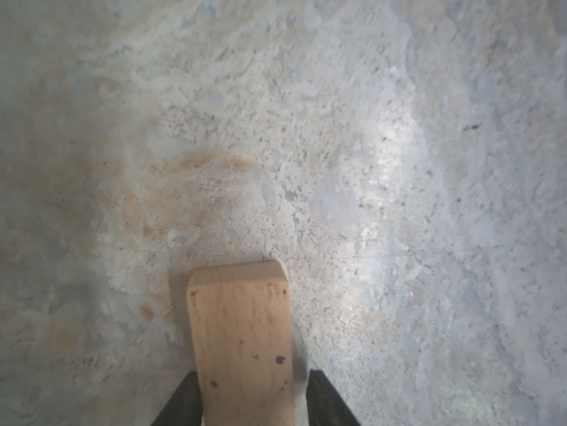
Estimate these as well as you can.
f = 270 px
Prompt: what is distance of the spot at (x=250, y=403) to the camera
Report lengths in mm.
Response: Around 81 millimetres.

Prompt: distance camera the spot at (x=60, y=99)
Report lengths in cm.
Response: Looks like 7.3 centimetres.

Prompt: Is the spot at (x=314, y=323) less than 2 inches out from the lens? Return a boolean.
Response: false

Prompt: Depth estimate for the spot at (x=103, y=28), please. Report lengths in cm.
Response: Its depth is about 7.2 centimetres.

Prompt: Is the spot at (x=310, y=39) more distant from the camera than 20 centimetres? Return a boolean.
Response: false

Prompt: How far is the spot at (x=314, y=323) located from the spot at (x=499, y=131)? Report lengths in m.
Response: The distance is about 0.084 metres.

